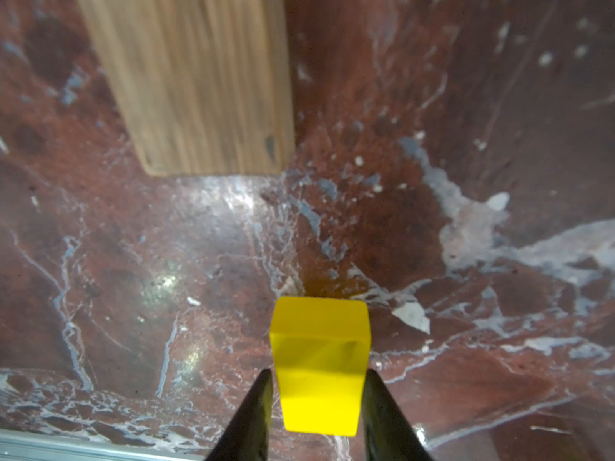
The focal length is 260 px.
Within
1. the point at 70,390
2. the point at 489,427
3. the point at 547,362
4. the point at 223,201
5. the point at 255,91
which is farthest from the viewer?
the point at 70,390

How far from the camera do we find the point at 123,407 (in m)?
0.15

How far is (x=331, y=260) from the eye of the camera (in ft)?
0.26

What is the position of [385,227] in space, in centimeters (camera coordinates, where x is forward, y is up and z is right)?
(7.1, 0.1, 2.2)

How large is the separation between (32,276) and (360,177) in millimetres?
124

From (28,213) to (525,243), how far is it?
0.15 metres

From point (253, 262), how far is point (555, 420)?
149 millimetres

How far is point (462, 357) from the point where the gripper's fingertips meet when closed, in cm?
5.5

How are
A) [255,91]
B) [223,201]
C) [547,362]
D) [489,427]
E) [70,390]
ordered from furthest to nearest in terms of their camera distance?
[70,390] > [489,427] > [547,362] > [223,201] > [255,91]

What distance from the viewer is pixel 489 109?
0.176ft

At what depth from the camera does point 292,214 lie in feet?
0.24

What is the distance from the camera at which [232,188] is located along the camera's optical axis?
0.230 ft

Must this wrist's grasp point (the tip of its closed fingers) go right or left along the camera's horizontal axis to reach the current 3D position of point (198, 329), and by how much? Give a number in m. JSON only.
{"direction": "left", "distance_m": 0.047}

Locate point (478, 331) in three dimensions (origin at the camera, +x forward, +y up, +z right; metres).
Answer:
(0.088, -0.033, 0.060)

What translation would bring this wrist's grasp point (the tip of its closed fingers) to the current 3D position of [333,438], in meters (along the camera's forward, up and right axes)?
(0.049, -0.058, 0.010)

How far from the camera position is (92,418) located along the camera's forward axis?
16.4 centimetres

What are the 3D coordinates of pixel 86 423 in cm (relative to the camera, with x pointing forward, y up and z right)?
(16.9, -11.5, -14.0)

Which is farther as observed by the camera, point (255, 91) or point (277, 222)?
point (277, 222)

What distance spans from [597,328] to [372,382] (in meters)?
0.08

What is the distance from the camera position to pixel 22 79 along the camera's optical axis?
0.06m

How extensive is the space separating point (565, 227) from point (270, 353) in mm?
105

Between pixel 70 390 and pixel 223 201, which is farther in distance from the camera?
pixel 70 390

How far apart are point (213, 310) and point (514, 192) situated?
10.0cm

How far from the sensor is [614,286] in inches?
2.85

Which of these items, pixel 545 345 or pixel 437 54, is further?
pixel 545 345

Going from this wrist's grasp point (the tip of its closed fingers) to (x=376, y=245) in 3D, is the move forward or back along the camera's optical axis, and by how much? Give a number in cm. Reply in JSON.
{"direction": "back", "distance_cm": 2.0}

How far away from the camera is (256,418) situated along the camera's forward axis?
0.232 ft
